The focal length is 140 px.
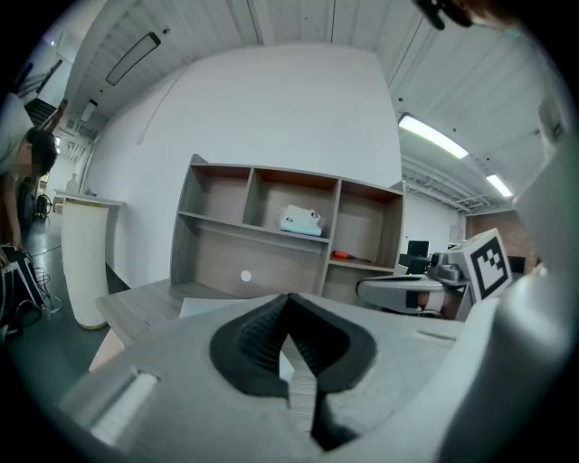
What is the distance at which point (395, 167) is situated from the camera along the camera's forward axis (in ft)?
1.771

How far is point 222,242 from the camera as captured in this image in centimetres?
58.7

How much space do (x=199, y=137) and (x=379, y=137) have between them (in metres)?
1.012

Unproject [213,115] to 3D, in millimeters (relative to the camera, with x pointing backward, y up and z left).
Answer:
(-641, 721, 475)

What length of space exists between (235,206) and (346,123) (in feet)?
2.268

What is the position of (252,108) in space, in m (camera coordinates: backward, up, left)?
(-0.617, 0.695, 0.211)

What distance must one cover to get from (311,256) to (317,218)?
173 millimetres

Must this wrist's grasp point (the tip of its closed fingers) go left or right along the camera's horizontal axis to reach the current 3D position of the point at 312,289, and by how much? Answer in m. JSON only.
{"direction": "right", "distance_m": 0.085}

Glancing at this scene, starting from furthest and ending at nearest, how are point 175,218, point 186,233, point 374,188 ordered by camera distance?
1. point 186,233
2. point 175,218
3. point 374,188

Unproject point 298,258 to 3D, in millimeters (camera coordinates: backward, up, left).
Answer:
(-555, -116, -38)

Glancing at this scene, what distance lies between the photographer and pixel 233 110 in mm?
629

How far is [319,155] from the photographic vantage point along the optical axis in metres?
0.572

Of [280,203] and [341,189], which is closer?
[341,189]

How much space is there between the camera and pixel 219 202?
59.4 cm

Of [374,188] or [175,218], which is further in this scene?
[175,218]

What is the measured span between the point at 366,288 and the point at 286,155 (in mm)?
616

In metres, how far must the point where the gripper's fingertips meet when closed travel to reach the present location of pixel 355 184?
0.450

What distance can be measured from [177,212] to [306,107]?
81.8 cm

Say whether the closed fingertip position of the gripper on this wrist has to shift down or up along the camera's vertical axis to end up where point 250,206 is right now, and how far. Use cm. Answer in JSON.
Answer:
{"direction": "up", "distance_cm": 14.0}

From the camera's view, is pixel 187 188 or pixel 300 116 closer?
pixel 187 188

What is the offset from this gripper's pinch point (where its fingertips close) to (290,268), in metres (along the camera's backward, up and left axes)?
(-0.447, -0.106, 0.004)

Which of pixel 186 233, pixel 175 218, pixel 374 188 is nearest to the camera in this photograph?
pixel 374 188

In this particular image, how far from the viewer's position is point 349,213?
543mm

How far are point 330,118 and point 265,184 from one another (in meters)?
0.491

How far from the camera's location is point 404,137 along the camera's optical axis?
1497 millimetres

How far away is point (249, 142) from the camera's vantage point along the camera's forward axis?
60.7 centimetres

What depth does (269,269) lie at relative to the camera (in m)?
0.565
